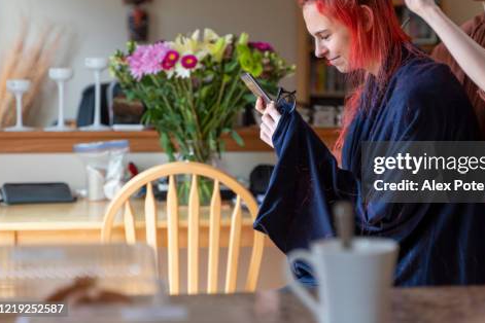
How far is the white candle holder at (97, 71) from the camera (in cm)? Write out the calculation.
Edges: (94, 57), (94, 130)
Actual span ≈ 25.3 cm
Apparent span = 130 - 57 = 73 px
Focal length ≈ 820 px
Depth = focal length × actual span / apparent span = 820 × 25.3 / 73 = 284.2 cm
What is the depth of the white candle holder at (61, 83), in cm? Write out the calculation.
Edges: (60, 67), (57, 131)
Actual span ≈ 22.3 cm
Apparent span = √((60 - 57)² + (131 - 67)²) = 64 px
Depth = focal length × actual span / apparent span = 820 × 22.3 / 64 = 285.7 cm
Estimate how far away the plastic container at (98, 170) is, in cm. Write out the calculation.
Edges: (101, 141), (101, 200)
Actual span ≈ 18.6 cm
Apparent span = 200 - 141 = 59 px
Depth = focal length × actual span / apparent span = 820 × 18.6 / 59 = 258.5 cm
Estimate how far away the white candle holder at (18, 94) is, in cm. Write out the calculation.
Edges: (18, 78), (18, 131)
Actual span ≈ 18.3 cm
Apparent span = 131 - 78 = 53 px
Depth = focal length × actual span / apparent span = 820 × 18.3 / 53 = 283.1 cm
